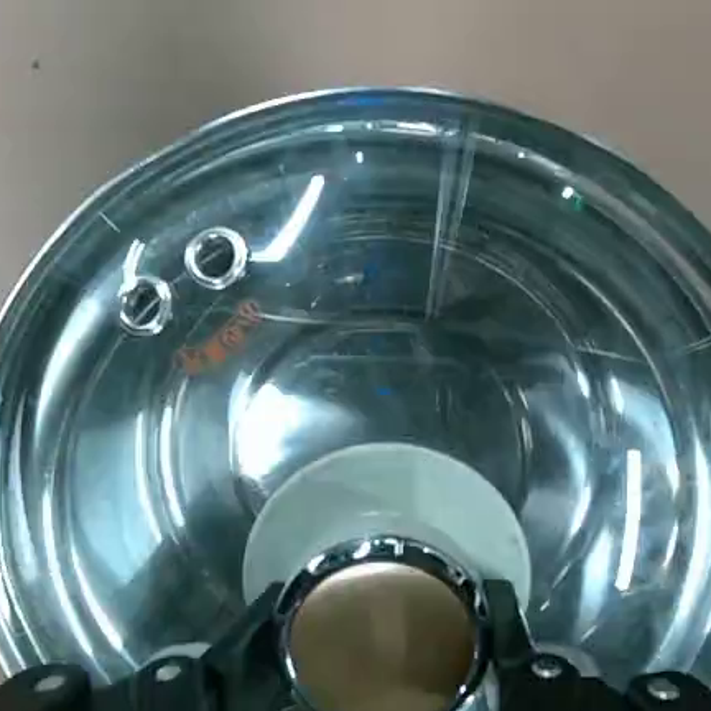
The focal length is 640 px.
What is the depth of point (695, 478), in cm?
21.4
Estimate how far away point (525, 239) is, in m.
0.215
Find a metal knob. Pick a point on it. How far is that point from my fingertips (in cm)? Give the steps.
Where the fingertips would meet: pixel (392, 611), depth ≈ 15.6 cm
Metal knob: pixel (384, 632), depth ≈ 13.0 cm
Forward = object depth - fingertip depth = 13.0 - 15.6 = -2.6 cm
Right of the fingertips ≈ 0.0 cm
Down from the fingertips ≈ -0.4 cm
Distance = √(forward² + right² + down²) = √((-2.6)² + 0.0² + (-0.4)²) = 2.6 cm
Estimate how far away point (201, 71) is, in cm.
28.6
